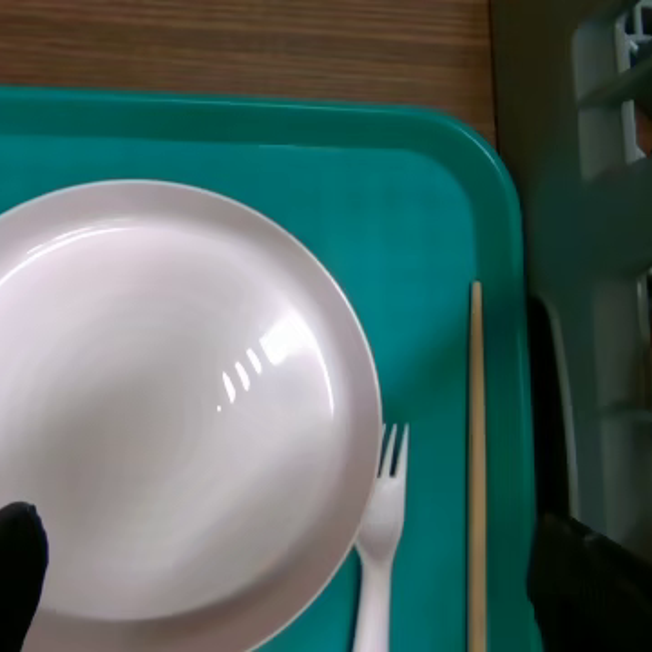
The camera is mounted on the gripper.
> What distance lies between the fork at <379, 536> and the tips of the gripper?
about 6.2 inches
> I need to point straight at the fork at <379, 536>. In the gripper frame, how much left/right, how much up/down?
right: 1.5 inches, down: 4.3 inches
